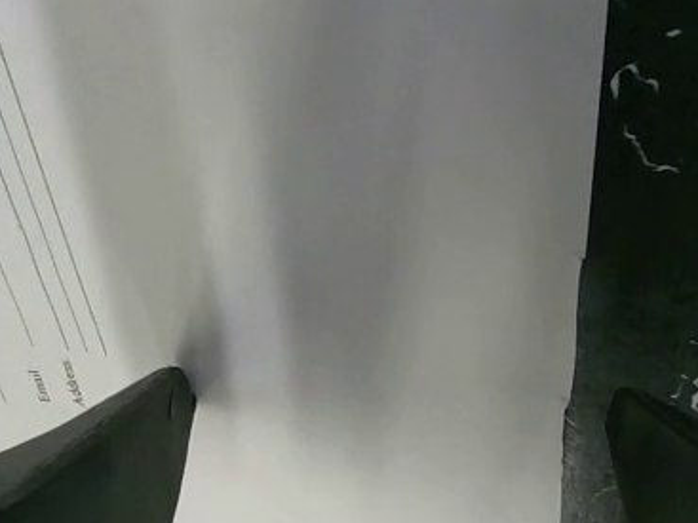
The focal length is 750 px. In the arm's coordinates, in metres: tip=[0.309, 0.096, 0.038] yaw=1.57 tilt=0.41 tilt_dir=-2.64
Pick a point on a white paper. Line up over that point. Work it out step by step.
White paper: at (272, 154)
Where the gripper would land: (414, 342)
Gap right in the image ~ -0.029 m
Gap up in the image ~ 0.043 m
Image right, in the arm's axes = (cos(yaw), sin(yaw)) = (cos(1.57), sin(1.57)) = (0.001, 1.000)
Image up, in the arm's axes = (-sin(yaw), cos(yaw)) = (-1.000, 0.001)
Move = gap right * image right + gap up * image up = -0.029 * (0.001, 1.000) + 0.043 * (-1.000, 0.001) = (-0.043, -0.029) m
Target = tip + move = (0.309, 0.096) + (-0.043, -0.029) = (0.266, 0.067) m
Length of the move = sqrt((-0.043)**2 + (-0.029)**2) = 0.052 m
Already lined up (within 0.02 m)? 0.052 >= 0.02, so no
